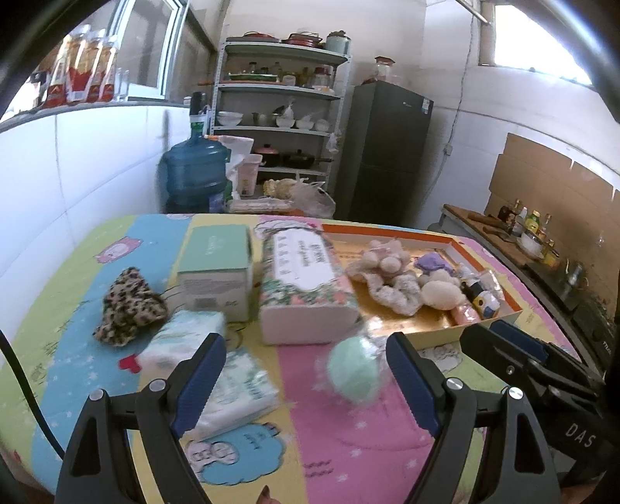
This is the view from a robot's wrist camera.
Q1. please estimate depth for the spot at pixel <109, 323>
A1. 6.4 inches

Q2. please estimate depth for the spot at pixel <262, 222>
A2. 16.7 inches

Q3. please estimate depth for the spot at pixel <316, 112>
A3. 68.8 inches

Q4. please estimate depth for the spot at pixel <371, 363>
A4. 6.4 inches

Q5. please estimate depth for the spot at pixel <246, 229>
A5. 9.9 inches

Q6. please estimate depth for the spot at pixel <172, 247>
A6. 12.6 inches

